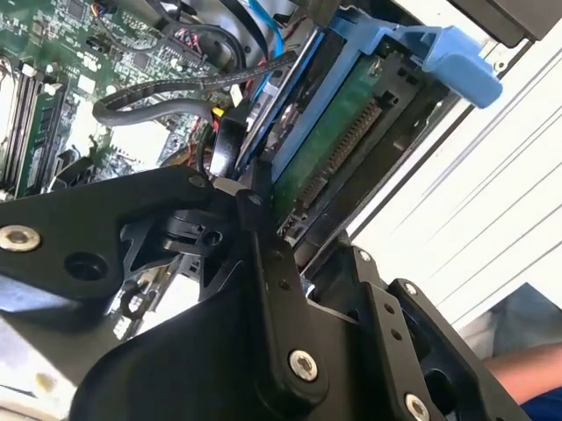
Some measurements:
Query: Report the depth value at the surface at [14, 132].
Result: About 32.7 cm.
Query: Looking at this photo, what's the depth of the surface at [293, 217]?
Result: About 14.1 cm.
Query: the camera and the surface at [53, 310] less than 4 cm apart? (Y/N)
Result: N.
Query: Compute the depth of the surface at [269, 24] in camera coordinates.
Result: About 18.4 cm.
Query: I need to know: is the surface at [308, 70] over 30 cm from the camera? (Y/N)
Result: N.
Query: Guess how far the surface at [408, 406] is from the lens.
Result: About 6.9 cm.
